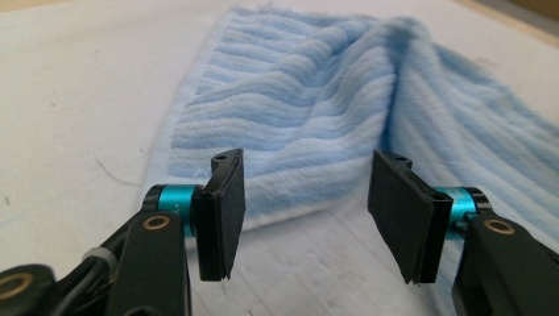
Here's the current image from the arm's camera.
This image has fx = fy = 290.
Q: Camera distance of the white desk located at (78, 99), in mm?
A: Approximately 191 mm.
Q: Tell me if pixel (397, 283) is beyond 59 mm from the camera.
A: Yes.
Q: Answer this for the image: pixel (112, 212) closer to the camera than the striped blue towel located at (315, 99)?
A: Yes.
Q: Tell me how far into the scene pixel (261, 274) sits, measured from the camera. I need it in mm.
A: Approximately 137 mm.
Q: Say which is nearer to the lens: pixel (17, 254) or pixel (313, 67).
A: Pixel (17, 254).
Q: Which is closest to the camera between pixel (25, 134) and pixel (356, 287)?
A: Pixel (356, 287).
